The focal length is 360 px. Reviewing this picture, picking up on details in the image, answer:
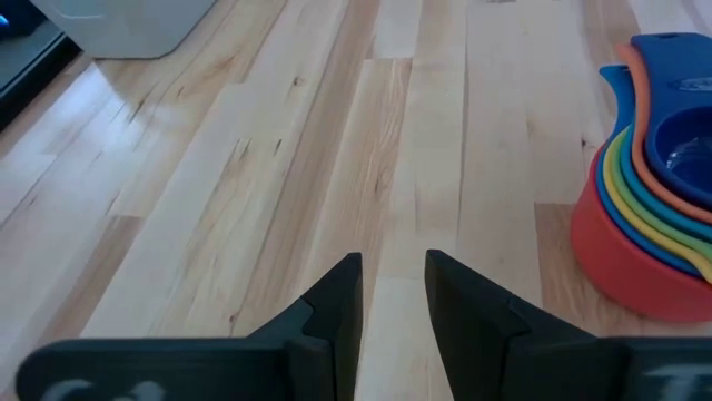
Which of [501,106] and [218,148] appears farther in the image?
[218,148]

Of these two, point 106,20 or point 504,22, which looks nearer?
point 504,22

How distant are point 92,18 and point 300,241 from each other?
13.31 inches

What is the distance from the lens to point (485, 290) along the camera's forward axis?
0.254 ft

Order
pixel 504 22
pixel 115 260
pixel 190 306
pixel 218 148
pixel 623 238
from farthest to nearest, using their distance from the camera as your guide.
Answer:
1. pixel 504 22
2. pixel 218 148
3. pixel 115 260
4. pixel 190 306
5. pixel 623 238

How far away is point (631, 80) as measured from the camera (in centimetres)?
17.5

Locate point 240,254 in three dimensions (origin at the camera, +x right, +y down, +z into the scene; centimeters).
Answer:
(-7.6, 3.2, 23.0)

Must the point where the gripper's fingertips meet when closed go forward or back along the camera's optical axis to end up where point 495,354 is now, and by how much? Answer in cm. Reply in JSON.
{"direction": "back", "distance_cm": 4.7}

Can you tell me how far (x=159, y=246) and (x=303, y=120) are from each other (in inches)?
5.52

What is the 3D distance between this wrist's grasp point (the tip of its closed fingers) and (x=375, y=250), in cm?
10.6

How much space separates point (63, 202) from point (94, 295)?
104 mm

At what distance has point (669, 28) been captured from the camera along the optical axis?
279 mm

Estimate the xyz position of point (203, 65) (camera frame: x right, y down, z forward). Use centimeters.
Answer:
(-16.0, -14.2, 36.5)

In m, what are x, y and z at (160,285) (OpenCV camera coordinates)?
(-0.126, 0.051, 0.226)

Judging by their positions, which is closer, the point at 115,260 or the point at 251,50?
the point at 115,260

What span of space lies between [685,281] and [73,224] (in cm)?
36.5

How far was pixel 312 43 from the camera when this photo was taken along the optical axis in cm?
35.2

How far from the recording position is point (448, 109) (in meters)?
0.27

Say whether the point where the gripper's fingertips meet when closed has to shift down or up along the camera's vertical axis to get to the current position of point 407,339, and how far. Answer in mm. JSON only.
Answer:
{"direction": "down", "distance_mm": 50}

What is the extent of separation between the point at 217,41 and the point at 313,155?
218mm

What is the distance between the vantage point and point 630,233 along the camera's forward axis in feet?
0.47

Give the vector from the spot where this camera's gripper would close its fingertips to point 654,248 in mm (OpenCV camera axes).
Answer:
(105, -2, 30)

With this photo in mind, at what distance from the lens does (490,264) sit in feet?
0.65

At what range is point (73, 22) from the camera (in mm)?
368

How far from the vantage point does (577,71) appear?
0.27 m

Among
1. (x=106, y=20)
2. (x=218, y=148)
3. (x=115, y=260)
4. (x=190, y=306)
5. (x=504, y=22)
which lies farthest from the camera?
(x=106, y=20)
